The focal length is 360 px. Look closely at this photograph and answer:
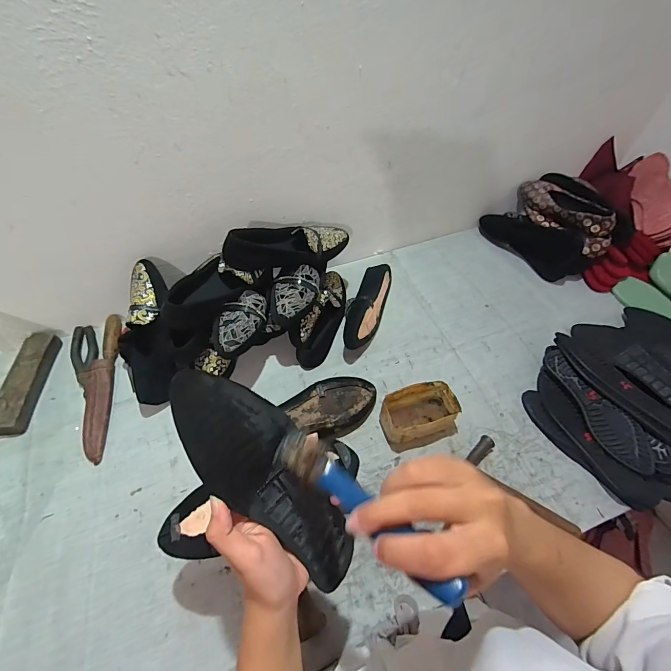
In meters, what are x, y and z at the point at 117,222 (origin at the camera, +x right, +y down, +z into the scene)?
(-0.372, -0.193, 0.609)

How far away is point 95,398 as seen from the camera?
2.123 feet

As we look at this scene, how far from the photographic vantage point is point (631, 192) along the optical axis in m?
0.902

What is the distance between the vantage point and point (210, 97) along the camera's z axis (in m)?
0.520

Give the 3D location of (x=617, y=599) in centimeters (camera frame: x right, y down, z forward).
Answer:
(23.2, 21.7, 29.4)

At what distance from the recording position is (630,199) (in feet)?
2.946

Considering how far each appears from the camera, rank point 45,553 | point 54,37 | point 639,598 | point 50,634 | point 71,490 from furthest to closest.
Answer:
point 71,490
point 45,553
point 50,634
point 54,37
point 639,598

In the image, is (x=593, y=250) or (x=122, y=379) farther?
(x=593, y=250)

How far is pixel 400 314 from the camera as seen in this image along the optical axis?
80.9 cm

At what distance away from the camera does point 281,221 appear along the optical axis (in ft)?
2.394

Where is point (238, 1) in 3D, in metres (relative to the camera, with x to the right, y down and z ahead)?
(-0.123, -0.424, 0.454)

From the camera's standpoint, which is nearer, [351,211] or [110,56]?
[110,56]

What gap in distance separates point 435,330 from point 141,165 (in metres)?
0.614

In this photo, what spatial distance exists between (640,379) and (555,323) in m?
0.181

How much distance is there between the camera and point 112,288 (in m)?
0.707

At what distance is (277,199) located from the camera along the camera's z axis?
2.258 ft

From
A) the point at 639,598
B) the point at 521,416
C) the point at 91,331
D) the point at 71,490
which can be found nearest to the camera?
the point at 639,598

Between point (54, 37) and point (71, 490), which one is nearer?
point (54, 37)

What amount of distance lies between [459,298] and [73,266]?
0.784 metres

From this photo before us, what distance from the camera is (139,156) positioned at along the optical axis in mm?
541

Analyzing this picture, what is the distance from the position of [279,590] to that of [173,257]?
621mm

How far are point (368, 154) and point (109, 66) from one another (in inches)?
16.61

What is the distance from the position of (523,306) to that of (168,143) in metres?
0.767
